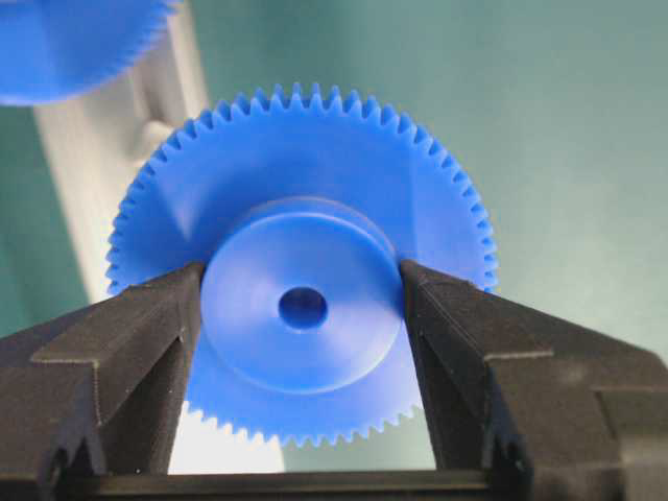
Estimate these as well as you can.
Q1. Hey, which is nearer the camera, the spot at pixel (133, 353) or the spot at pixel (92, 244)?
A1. The spot at pixel (133, 353)

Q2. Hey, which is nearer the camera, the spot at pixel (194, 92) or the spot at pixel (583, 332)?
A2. The spot at pixel (583, 332)

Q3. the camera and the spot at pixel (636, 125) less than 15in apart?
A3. Yep

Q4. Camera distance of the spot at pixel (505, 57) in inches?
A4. 10.8in

